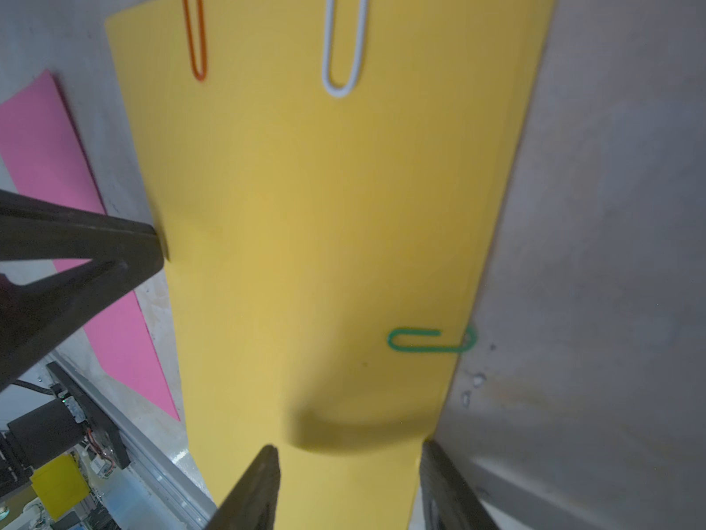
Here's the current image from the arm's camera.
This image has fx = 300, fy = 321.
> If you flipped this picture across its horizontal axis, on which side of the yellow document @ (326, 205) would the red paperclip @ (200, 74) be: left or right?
left
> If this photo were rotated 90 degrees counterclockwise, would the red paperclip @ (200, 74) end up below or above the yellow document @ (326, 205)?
below
